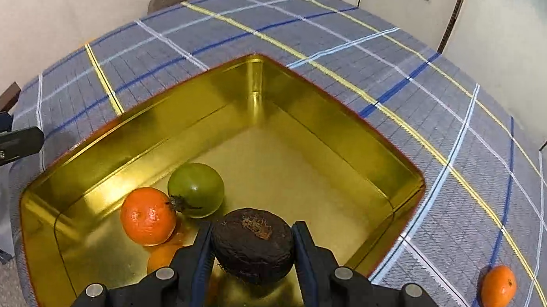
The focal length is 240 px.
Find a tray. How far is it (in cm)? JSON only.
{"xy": [289, 152], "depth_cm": 19.4}
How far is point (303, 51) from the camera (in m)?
0.289
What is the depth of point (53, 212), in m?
0.145
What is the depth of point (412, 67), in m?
0.289
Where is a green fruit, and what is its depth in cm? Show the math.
Position in the image: (194, 187)
Edge pixels: (168, 190), (224, 190)
Size in the image = 224 - 168 = 56 px
Real size ≈ 3.5 cm
Distance from the camera = focal length * real size / size in the image = 240 * 3.5 / 56 = 15.0 cm
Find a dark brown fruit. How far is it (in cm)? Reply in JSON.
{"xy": [253, 244], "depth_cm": 9.6}
